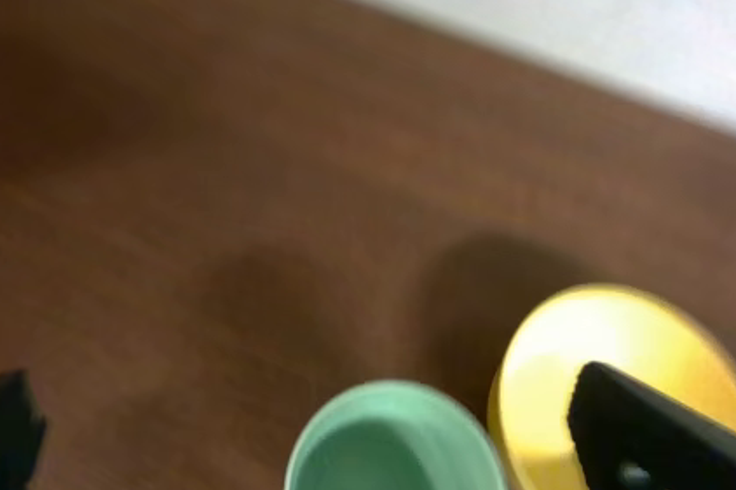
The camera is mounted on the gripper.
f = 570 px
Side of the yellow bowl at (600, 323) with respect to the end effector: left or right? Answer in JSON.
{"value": "right"}
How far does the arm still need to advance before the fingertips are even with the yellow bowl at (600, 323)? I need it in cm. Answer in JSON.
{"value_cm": 15.9}
